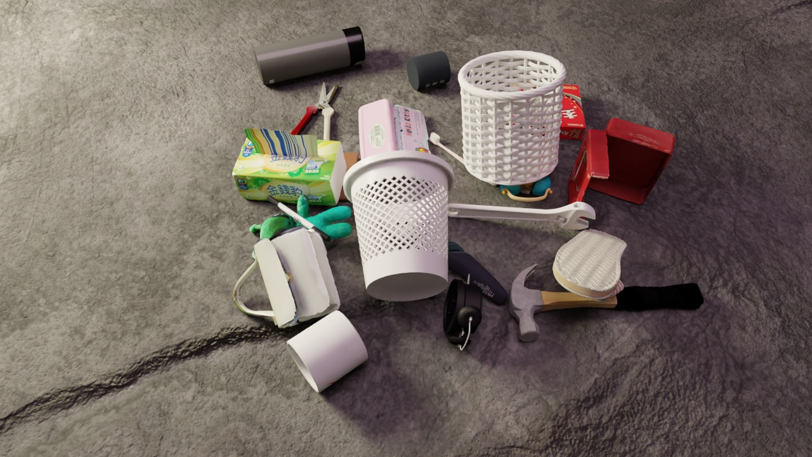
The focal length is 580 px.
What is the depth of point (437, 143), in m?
1.175
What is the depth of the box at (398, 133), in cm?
118.1
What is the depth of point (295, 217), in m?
1.008
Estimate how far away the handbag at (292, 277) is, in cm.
95.2
